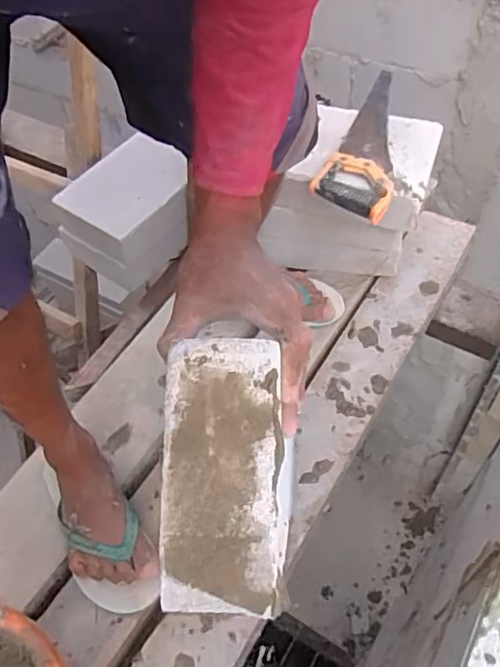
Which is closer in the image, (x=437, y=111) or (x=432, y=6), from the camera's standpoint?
(x=432, y=6)

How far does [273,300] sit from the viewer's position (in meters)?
0.400

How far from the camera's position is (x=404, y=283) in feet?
3.551

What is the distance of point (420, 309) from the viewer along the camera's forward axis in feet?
3.412

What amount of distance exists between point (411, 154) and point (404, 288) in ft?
0.821

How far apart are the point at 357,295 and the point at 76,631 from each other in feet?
2.327

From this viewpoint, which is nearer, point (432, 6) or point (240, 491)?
point (240, 491)

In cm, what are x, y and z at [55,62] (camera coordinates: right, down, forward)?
(-40.9, -57.0, 121.6)

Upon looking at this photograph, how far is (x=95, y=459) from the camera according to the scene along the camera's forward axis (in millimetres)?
781

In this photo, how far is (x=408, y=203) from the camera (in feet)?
2.988

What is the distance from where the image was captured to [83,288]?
5.052ft

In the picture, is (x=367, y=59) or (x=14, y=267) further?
(x=367, y=59)

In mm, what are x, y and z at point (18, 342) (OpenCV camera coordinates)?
(-259, 10, 635)

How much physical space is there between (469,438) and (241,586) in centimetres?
212.2

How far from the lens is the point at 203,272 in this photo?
43.0 centimetres

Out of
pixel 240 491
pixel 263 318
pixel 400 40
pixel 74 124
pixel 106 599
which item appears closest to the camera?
pixel 240 491

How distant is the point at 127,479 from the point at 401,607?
2.079m

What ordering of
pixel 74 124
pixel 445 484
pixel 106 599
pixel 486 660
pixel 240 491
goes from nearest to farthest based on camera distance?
pixel 240 491, pixel 486 660, pixel 106 599, pixel 74 124, pixel 445 484

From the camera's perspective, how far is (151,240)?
1.187 m

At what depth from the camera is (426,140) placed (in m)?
0.955

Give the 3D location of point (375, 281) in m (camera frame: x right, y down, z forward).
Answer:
(0.235, -0.098, 1.085)

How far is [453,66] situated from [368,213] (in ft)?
2.429

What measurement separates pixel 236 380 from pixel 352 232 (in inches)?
28.67
